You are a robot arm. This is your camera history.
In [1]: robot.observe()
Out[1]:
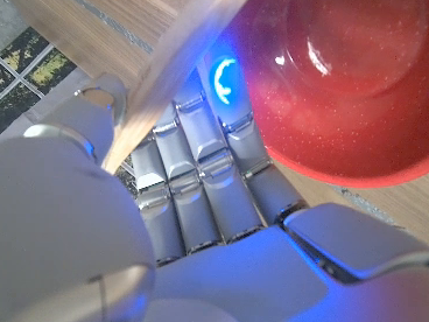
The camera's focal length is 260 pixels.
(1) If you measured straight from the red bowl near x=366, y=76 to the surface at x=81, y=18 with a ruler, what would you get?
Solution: 464 mm
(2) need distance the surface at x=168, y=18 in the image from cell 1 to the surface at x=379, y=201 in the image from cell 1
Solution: 281 mm
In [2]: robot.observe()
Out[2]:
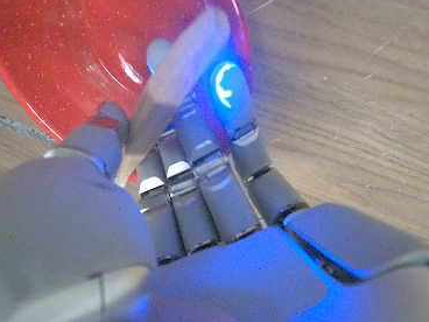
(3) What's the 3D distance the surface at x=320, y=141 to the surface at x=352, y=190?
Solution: 55 mm
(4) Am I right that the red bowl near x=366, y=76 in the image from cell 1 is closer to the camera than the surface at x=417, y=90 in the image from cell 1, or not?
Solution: no
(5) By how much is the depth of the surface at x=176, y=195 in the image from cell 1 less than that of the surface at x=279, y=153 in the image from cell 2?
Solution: 99 mm
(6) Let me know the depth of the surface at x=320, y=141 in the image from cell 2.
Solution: 201 mm
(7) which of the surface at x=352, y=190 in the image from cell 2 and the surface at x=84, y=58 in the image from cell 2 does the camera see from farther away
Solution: the surface at x=352, y=190 in the image from cell 2
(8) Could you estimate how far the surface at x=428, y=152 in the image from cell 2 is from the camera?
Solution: 187 mm
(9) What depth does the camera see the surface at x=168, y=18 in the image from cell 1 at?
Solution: 300 mm
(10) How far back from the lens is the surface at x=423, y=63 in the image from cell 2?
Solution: 156 mm
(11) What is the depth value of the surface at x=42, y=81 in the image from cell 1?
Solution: 700 mm
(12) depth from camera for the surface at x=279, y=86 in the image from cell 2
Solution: 183 mm
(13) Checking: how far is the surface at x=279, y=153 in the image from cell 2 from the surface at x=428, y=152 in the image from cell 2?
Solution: 96 mm
